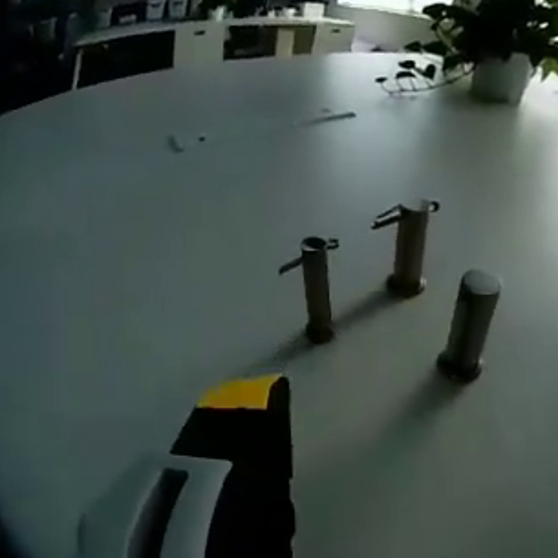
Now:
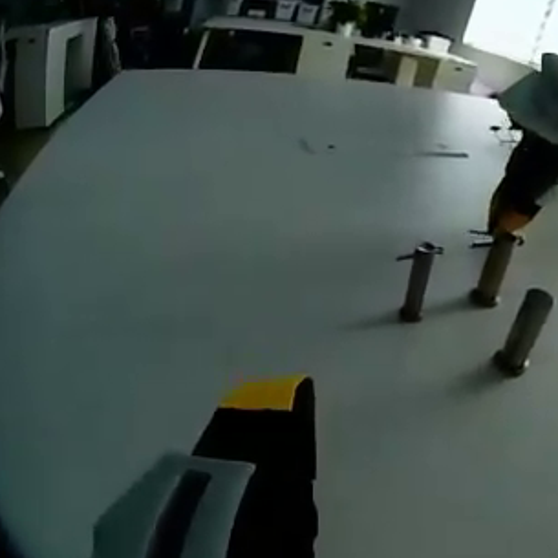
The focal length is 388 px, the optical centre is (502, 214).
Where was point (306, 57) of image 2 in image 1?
[180, 51]
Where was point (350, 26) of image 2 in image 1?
[221, 10]
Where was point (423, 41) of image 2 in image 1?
[297, 9]
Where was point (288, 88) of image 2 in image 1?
[159, 87]
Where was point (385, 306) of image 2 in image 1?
[287, 329]
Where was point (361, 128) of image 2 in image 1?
[235, 111]
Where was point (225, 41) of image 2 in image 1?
[100, 55]
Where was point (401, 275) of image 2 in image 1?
[296, 286]
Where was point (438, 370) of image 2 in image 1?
[374, 399]
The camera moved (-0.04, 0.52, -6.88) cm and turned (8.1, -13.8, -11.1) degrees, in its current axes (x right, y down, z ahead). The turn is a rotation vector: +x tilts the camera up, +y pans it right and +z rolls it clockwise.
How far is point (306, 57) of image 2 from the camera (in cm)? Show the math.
Same point in image 1: (180, 51)
Lens distortion: too large to triangulate
Depth by eye ≈ 248.4 cm
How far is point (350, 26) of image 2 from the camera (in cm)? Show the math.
Same point in image 1: (221, 10)
Lens distortion: too large to triangulate
Depth by eye ≈ 293.6 cm
